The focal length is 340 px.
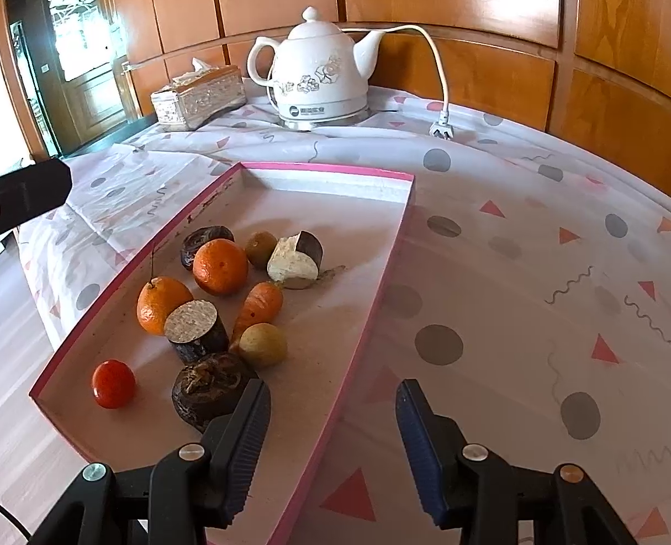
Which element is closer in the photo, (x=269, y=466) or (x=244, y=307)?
(x=269, y=466)

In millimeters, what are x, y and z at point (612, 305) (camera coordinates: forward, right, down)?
(212, 231, 22)

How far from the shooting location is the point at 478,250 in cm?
25.8

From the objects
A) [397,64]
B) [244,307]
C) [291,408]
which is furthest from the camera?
[397,64]

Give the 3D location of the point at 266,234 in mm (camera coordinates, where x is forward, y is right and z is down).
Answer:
(245, -50, -28)

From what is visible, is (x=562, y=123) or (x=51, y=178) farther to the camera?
(x=562, y=123)

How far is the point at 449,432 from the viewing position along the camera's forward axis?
78mm

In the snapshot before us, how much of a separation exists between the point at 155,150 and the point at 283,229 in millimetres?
414

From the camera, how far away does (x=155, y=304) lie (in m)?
0.19

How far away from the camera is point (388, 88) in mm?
533

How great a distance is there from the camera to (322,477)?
0.14m

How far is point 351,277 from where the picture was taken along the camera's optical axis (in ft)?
0.78

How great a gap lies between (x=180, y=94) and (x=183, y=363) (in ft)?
1.84

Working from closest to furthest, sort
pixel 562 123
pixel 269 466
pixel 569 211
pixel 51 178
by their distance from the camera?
pixel 51 178, pixel 269 466, pixel 569 211, pixel 562 123

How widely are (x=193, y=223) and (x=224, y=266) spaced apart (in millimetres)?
106

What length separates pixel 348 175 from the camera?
307 mm

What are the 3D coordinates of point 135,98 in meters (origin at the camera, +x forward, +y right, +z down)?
(1.176, -0.880, -0.792)

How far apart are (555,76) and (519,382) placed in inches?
17.11

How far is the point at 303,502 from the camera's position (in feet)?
0.43

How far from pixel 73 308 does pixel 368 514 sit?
0.983 feet

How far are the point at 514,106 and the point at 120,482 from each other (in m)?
0.57

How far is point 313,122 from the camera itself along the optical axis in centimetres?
48.0
